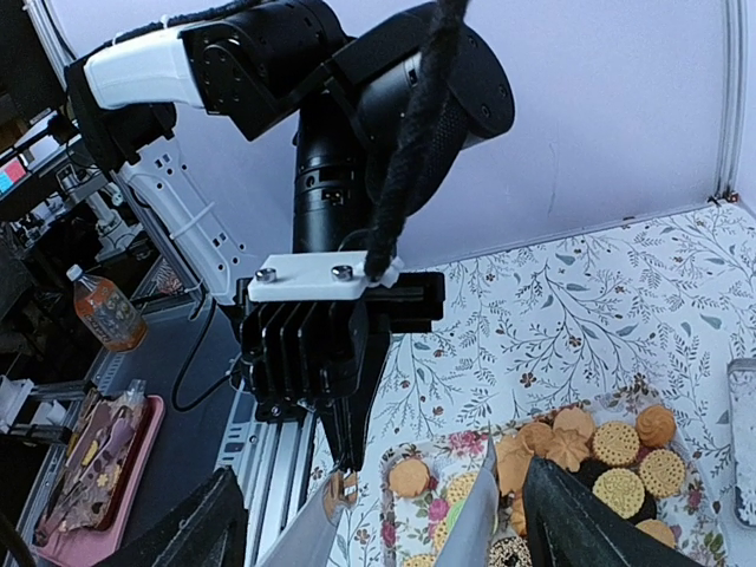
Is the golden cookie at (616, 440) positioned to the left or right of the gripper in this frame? right
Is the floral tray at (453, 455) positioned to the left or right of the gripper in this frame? right
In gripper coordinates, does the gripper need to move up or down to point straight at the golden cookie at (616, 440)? down
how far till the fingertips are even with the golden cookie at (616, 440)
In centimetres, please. about 15.5 cm
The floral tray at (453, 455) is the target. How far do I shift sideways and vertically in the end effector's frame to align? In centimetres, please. 7.3 cm to the right, 22.7 cm down
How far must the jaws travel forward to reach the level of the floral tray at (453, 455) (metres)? about 0.200 m
